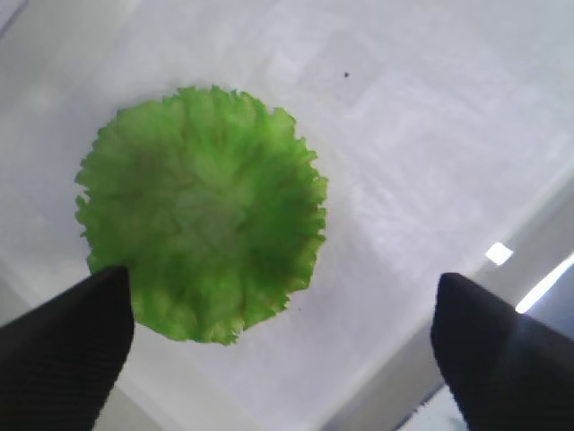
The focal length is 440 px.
distance camera the lettuce
Answer in a sentence.
The lettuce sits about 0.200 meters away.
Planning a pinch grasp: is the lettuce narrower than the 0.23 meters finger gap? Reply YES or NO.
YES
